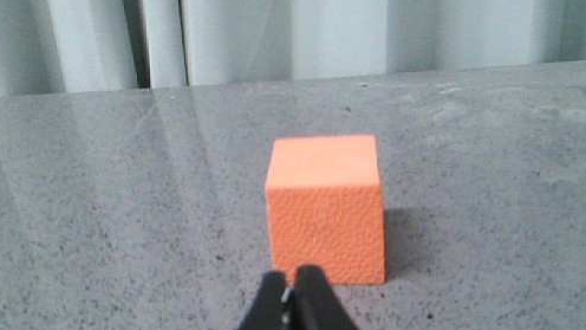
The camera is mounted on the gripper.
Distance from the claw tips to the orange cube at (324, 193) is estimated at 17 centimetres.
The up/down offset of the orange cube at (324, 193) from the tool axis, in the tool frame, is 5 centimetres down.
